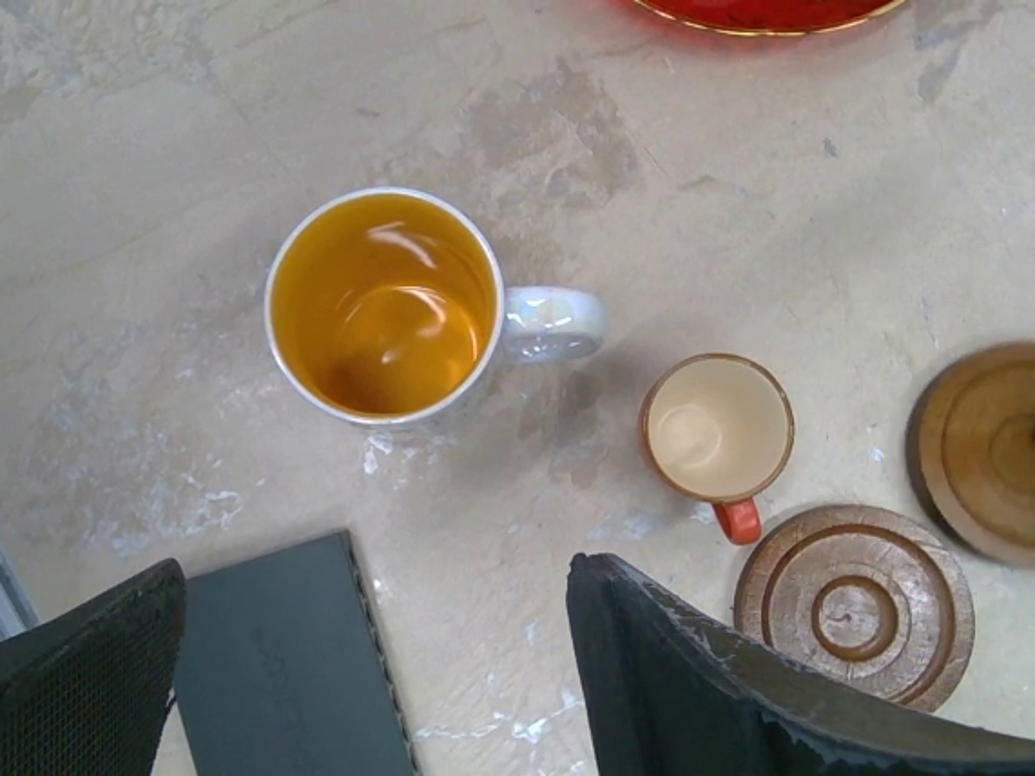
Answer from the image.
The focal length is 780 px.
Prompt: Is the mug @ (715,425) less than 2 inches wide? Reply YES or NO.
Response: NO

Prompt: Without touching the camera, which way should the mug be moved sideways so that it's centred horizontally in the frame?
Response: left

